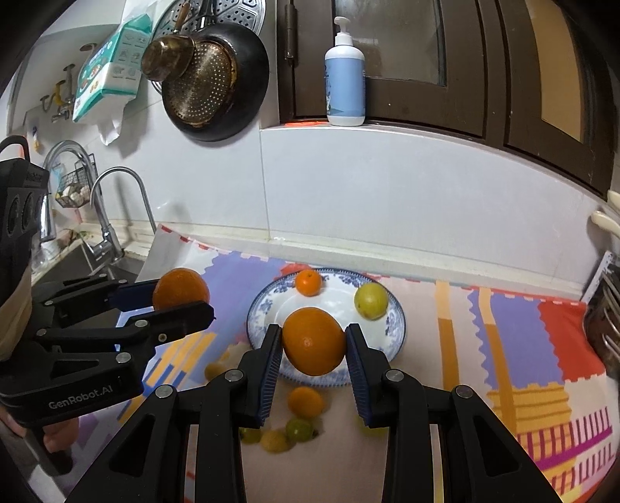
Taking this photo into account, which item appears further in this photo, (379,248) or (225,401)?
(379,248)

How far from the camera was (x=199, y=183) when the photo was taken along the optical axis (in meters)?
0.422

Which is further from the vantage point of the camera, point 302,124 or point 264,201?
point 264,201

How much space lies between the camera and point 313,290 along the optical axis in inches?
14.18

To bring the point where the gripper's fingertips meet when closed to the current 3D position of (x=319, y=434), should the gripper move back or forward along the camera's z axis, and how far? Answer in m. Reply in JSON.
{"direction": "forward", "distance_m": 0.071}

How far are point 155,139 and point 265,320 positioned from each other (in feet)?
1.496

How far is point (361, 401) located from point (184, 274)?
0.116 meters

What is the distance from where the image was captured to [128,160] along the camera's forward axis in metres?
0.435

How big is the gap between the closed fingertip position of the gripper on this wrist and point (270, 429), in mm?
160

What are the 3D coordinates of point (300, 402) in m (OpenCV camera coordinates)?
(-0.013, 0.136, 0.209)

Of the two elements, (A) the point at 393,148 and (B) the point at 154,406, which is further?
(A) the point at 393,148

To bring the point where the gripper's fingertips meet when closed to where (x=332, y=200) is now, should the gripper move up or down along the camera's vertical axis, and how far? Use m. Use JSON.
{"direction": "up", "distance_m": 0.142}

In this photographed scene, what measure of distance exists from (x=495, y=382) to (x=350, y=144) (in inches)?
15.31

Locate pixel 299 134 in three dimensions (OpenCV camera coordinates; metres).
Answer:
(-0.021, -0.198, 0.321)

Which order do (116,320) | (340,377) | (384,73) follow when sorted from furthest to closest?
(116,320) → (384,73) → (340,377)

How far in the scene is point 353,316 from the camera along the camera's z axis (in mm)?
333

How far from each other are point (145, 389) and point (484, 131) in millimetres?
640

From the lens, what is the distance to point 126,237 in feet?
1.904

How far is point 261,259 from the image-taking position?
1.480ft

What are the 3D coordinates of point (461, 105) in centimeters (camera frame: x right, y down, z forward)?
(24.2, -26.3, 26.6)

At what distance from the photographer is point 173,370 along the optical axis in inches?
10.02

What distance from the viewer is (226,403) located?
61 millimetres

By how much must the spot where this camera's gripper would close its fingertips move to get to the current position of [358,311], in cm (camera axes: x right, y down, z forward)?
(6.0, 2.6, 19.2)

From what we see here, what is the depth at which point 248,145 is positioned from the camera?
1.153 feet

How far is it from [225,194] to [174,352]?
0.967 feet

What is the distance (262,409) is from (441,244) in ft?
1.232

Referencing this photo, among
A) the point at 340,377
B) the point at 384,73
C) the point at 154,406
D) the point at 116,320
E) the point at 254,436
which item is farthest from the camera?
the point at 116,320
